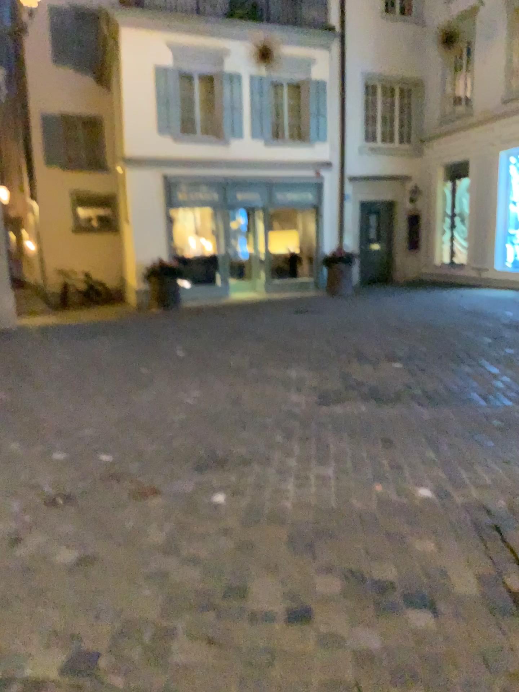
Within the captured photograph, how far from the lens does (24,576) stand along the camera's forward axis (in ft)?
7.43

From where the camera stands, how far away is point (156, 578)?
2227mm

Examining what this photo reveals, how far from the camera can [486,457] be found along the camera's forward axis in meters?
3.32

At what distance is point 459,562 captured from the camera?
227 cm

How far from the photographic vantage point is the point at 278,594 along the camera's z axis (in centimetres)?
211

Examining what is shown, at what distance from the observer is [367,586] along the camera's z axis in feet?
7.01

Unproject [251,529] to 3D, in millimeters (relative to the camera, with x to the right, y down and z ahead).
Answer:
(-31, 843, 2553)

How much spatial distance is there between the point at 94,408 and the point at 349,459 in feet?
7.16

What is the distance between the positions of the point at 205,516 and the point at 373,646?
1055 mm

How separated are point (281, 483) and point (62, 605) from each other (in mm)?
1261

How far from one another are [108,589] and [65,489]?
0.97m

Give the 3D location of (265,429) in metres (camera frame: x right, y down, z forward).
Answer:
(0.04, 0.62, 3.91)

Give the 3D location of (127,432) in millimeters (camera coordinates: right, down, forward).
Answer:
(-892, 639, 3936)

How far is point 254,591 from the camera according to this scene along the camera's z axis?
2.13m

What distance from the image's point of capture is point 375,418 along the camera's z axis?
13.4 feet

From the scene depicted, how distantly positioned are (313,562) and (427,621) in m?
0.50

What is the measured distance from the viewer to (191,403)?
4.64 m
